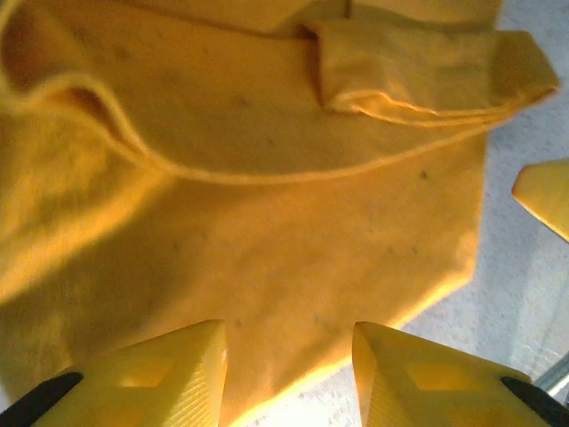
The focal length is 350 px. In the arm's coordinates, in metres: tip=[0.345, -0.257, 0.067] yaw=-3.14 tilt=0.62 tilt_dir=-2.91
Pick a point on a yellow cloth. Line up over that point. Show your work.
Yellow cloth: at (184, 187)
Where the gripper would land: (238, 290)
Offset right in the picture ≈ -0.012 m
Offset up in the picture ≈ 0.036 m
Picture right, in the arm's axes = (cos(yaw), sin(yaw)) = (cos(-3.14), sin(-3.14)) = (-1.000, -0.002)
Picture up, in the arm's axes = (-sin(yaw), cos(yaw)) = (0.002, -1.000)
Move = offset right × picture right + offset up × picture up = -0.012 × (-1.000, -0.002) + 0.036 × (0.002, -1.000) = (0.012, -0.036) m
New position = tip + move = (0.345, -0.257) + (0.012, -0.036) = (0.357, -0.293) m
Length of the move = √(0.012² + (-0.036)²) = 0.038 m
Lined up to begin with (within 0.02 m)? 0.038 ≥ 0.02, so no
